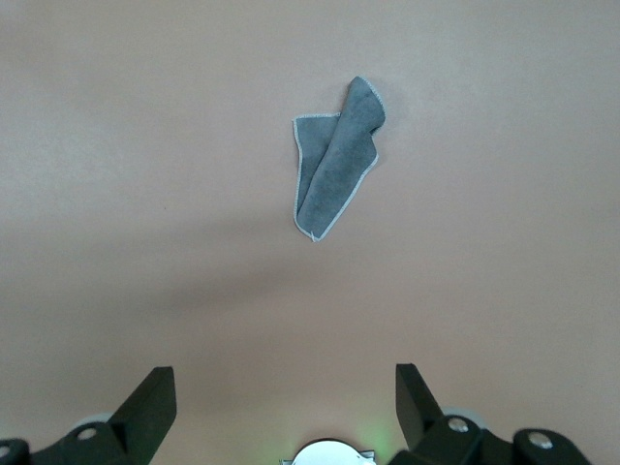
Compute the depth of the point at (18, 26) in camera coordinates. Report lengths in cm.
57.8 centimetres
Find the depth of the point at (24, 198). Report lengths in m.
0.632 metres
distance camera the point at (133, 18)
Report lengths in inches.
22.6 inches
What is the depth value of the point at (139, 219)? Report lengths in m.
0.637 metres
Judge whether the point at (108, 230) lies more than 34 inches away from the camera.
no
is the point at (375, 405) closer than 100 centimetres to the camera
yes
